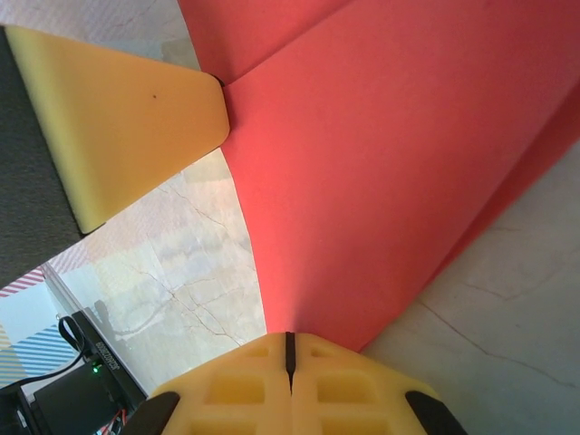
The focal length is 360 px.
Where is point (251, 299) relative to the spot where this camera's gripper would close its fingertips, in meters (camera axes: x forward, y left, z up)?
(0.021, 0.012, 0.009)

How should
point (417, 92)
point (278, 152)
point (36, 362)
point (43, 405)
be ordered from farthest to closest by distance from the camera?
point (36, 362)
point (43, 405)
point (278, 152)
point (417, 92)

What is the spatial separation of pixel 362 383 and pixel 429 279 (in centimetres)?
2.5

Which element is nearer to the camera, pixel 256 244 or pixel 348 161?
pixel 348 161

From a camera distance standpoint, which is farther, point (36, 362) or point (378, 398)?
point (36, 362)

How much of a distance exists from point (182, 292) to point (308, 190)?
3.95 inches

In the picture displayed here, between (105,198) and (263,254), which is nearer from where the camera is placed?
(105,198)

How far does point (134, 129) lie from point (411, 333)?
0.219ft

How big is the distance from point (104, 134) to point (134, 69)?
14 millimetres

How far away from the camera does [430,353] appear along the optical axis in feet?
0.230

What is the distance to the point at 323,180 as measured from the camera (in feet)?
0.238

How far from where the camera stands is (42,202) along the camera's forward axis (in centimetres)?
6.0

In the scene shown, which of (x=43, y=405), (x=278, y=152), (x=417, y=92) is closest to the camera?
(x=417, y=92)

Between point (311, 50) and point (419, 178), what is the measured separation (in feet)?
0.100

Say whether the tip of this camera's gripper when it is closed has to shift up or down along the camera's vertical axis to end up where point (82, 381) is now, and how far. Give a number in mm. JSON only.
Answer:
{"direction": "down", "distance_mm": 116}

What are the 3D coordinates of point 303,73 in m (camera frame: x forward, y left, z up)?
(0.068, -0.003, 0.028)

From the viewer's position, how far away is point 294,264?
0.086 m

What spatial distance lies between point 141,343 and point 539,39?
0.863ft

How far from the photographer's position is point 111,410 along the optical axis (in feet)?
1.085

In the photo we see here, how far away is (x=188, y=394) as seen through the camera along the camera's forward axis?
0.062m

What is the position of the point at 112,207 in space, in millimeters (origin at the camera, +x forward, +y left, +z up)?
(65, 32, 2)

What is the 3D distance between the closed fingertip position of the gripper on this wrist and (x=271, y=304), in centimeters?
1.4

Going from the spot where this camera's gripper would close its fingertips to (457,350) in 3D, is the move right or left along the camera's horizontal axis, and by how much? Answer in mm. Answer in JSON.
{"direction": "right", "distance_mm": 30}

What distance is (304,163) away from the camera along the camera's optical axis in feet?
0.246

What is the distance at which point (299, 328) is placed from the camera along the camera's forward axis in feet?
0.303

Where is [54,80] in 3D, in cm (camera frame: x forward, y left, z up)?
(5.5, 3.6, 2.2)

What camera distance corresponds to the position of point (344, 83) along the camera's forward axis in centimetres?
6.3
